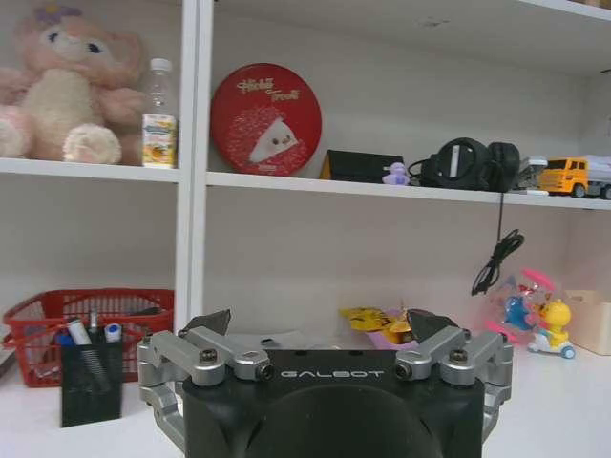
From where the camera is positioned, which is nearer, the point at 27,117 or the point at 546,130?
the point at 27,117

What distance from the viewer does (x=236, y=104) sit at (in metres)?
0.69

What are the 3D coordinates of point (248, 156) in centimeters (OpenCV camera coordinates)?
(-9.7, -14.3, 70.2)

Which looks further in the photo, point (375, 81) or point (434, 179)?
point (375, 81)

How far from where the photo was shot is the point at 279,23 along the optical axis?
75.4 centimetres

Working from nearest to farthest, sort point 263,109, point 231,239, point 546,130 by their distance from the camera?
point 263,109, point 231,239, point 546,130

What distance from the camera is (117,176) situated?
0.50 m

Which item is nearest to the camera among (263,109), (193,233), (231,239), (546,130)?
(193,233)

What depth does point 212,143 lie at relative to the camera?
0.72m

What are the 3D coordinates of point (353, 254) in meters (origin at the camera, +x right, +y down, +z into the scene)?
(0.122, 0.052, 0.858)

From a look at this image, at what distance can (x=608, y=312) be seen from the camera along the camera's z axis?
0.82 metres

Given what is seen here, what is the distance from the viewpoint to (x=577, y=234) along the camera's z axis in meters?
0.98

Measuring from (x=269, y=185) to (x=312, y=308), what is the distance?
1.268ft

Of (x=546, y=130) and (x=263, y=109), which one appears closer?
(x=263, y=109)

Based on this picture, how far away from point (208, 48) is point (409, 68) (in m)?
0.51

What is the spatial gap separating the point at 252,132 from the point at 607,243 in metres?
0.90

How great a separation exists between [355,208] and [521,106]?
51.1 cm

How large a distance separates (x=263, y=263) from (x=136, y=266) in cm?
25.4

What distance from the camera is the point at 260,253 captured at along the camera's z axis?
806 mm

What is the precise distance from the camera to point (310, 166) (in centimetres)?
80.3

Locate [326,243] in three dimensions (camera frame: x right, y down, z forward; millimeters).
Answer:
(59, 27, 839)

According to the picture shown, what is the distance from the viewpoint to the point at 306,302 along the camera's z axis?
33.18 inches

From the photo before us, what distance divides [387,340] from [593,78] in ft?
2.87
